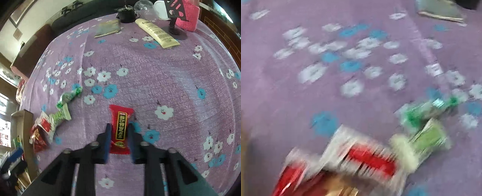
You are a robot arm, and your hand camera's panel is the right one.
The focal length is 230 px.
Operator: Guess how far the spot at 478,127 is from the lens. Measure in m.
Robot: Approximately 0.22m.
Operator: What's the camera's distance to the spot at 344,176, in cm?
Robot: Approximately 17cm.
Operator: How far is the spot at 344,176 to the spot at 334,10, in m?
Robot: Approximately 0.26m.
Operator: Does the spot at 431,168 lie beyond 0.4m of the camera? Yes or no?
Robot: No.
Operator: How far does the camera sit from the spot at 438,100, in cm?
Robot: Approximately 24cm.
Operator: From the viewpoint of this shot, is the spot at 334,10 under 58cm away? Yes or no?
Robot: Yes.
